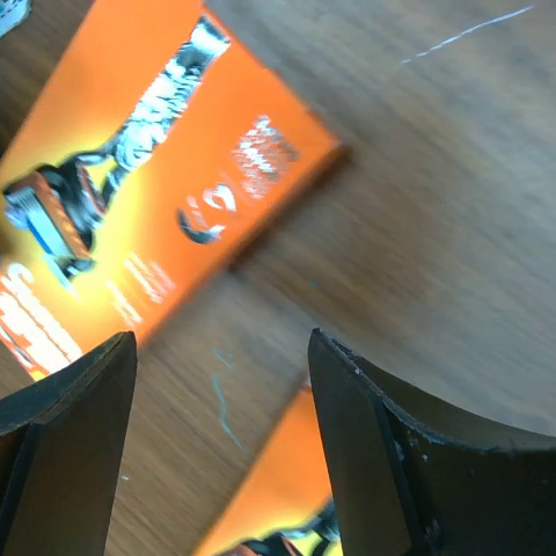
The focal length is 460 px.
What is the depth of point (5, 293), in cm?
22.1
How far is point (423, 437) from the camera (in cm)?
6.5
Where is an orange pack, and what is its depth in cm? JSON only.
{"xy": [161, 144], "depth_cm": 16.9}
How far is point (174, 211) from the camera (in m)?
0.177
